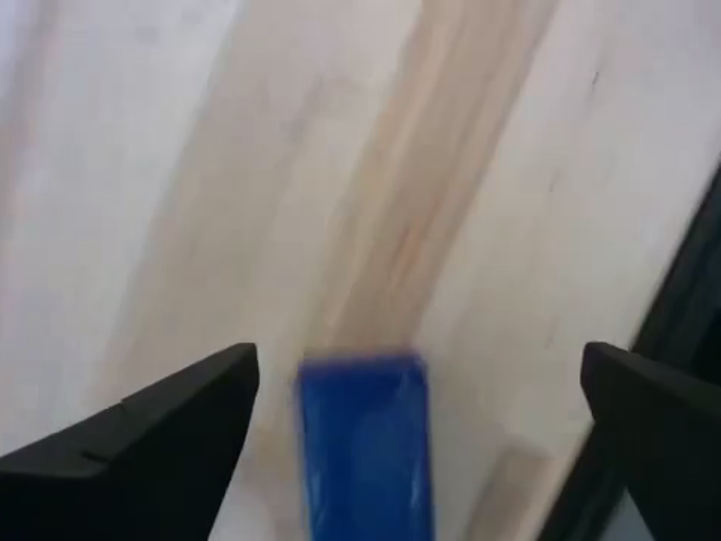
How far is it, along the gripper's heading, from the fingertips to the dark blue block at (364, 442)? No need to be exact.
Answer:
0.01m or so.
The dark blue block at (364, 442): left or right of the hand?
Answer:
I'm going with left.
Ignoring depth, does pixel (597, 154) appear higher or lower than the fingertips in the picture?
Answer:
In the picture, pixel (597, 154) appears higher than the fingertips.
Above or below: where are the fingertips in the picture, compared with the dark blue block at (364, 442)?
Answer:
In the picture, the fingertips are above the dark blue block at (364, 442).
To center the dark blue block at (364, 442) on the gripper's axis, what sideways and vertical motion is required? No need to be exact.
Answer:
Move the gripper 0.01m to the left and 0.03m down.
